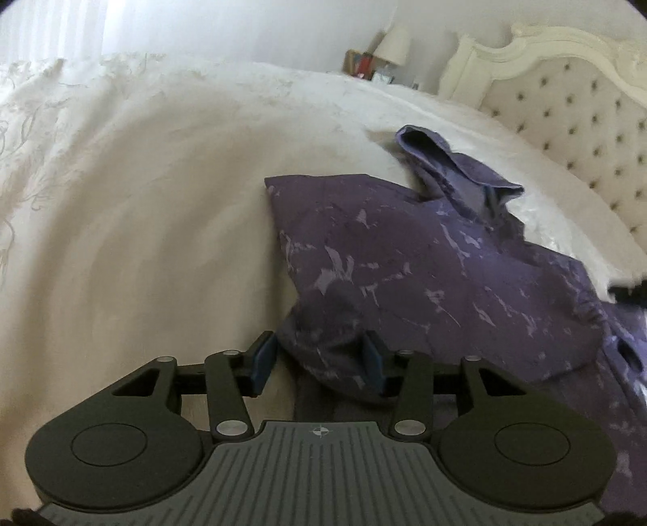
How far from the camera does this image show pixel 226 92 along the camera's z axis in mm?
360

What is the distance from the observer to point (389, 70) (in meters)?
1.386

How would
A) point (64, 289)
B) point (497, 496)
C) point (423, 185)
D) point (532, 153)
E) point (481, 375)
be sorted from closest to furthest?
point (497, 496)
point (481, 375)
point (64, 289)
point (423, 185)
point (532, 153)

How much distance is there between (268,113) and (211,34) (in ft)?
3.211

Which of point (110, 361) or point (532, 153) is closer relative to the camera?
point (110, 361)

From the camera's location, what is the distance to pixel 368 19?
119.1cm

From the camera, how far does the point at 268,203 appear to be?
0.217 m

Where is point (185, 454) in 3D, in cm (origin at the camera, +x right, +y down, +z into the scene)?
(-2.8, 3.8, 4.9)

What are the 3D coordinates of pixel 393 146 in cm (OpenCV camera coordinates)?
(11.2, -19.3, 42.3)

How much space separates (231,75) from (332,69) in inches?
47.89

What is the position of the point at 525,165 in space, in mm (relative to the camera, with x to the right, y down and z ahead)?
(709, -368, 812)

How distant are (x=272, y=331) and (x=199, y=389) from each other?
0.050m

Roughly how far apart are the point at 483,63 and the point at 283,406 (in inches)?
66.10

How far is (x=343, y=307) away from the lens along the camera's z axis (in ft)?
0.468

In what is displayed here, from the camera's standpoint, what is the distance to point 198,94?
0.325 metres

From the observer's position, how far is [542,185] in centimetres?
74.3

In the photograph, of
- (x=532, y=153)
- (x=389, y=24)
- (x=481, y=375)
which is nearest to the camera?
(x=481, y=375)

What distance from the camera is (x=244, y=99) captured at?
360mm

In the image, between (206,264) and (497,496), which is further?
(206,264)

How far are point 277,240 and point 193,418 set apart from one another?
0.390 ft

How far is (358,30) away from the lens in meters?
1.222

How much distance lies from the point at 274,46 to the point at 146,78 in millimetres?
1077

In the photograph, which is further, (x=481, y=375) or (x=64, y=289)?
(x=64, y=289)
